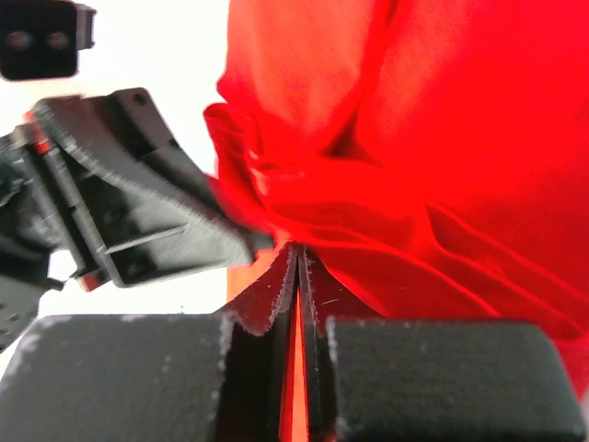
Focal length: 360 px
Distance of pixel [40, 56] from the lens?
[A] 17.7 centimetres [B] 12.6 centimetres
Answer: A
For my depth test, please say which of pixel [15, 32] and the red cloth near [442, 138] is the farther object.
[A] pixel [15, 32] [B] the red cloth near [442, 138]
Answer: A
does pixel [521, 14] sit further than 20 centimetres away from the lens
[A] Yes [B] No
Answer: B
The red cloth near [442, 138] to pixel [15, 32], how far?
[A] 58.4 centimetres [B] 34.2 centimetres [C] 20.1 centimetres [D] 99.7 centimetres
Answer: C
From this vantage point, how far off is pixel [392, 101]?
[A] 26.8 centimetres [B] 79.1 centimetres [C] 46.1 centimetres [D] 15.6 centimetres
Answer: D
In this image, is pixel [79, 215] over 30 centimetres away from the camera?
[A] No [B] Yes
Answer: A
